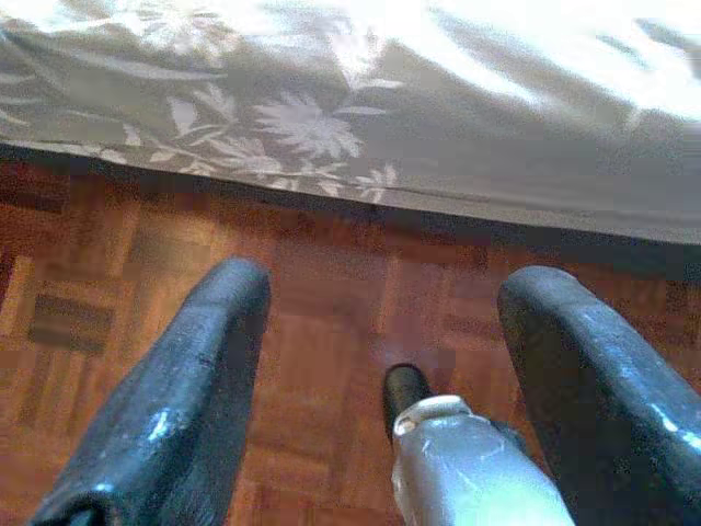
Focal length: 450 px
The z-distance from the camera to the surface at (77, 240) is 0.702 m.
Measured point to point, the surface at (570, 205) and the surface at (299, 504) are 0.562 m apart.
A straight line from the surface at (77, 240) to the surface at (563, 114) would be 0.718 m long.
